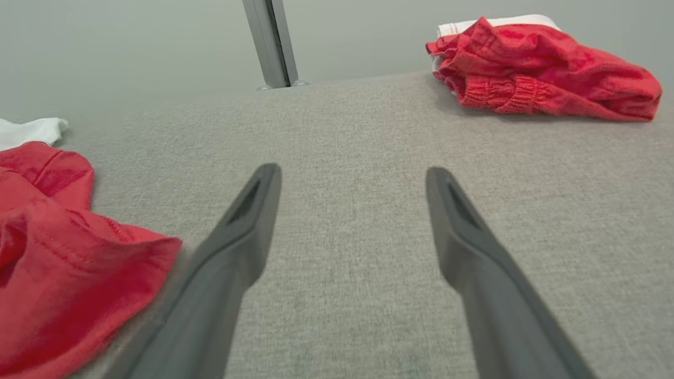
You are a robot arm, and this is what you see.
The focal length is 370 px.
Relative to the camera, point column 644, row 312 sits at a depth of fifteen centimetres.
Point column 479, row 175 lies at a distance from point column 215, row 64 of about fifty-six centimetres.
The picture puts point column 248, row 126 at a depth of thirty-two centimetres.
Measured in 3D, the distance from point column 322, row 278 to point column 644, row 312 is fifteen centimetres.
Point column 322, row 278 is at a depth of nineteen centimetres.
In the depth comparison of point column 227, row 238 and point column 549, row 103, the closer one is point column 227, row 238.
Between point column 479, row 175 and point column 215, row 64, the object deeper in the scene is point column 215, row 64.
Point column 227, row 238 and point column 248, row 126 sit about twenty-five centimetres from each other.
